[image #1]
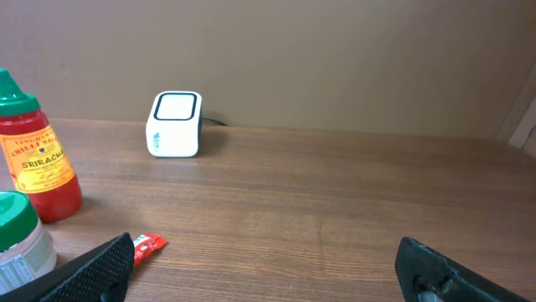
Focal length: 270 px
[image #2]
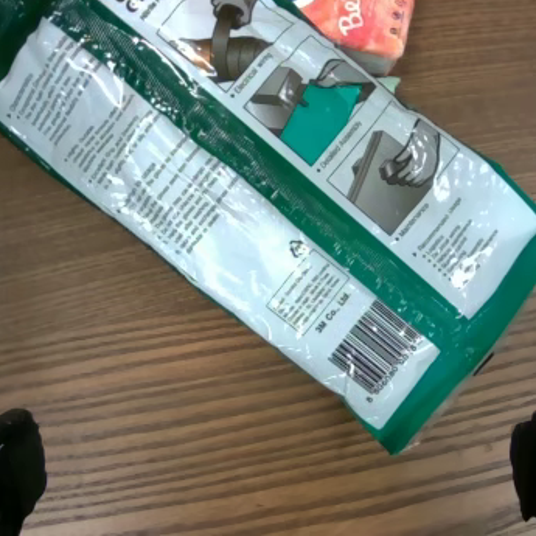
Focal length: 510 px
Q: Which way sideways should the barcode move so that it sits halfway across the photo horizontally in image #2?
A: left
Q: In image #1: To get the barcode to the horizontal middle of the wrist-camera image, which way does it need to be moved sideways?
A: right
